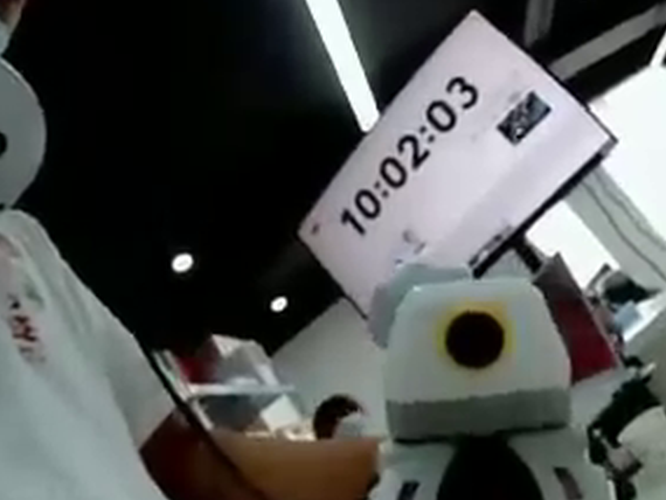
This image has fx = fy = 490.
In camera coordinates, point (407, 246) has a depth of 95.5 centimetres.
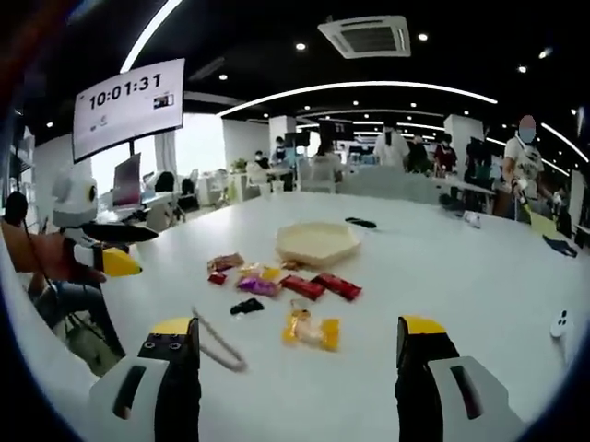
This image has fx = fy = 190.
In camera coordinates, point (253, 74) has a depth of 300.7 centimetres.
